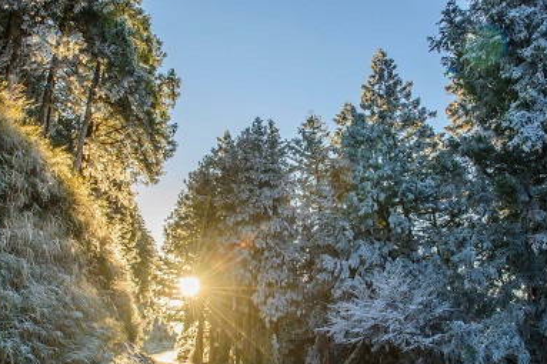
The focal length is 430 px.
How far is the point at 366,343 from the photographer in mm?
18432

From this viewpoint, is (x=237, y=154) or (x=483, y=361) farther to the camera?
(x=237, y=154)

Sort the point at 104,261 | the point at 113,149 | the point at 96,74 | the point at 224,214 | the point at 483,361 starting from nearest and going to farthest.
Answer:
1. the point at 483,361
2. the point at 104,261
3. the point at 96,74
4. the point at 113,149
5. the point at 224,214

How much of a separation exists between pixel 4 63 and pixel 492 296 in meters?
16.9

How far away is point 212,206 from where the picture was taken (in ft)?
103

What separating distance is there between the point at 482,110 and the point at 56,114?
60.6ft

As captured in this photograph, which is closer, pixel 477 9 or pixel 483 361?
pixel 483 361

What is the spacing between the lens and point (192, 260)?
110 feet

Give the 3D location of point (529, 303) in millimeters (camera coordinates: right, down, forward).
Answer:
(6395, 3052, 10560)

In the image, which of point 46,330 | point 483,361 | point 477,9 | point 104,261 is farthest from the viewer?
point 104,261

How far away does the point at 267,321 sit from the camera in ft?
80.6

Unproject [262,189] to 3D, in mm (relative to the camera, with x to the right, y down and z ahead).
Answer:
(-696, 502, 26473)

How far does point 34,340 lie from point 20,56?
11.3 metres

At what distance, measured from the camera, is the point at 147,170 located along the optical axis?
2109cm

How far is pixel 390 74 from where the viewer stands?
77.8ft

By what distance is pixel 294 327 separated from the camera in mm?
24727

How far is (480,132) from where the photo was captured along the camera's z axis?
1242 cm

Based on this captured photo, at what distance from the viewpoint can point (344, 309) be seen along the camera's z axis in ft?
58.6

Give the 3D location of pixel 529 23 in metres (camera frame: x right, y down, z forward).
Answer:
(5.63, -3.45, 9.80)

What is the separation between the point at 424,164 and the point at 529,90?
10936mm

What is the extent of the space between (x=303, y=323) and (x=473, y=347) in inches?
590

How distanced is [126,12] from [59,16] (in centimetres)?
413

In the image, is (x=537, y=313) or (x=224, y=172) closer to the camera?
(x=537, y=313)
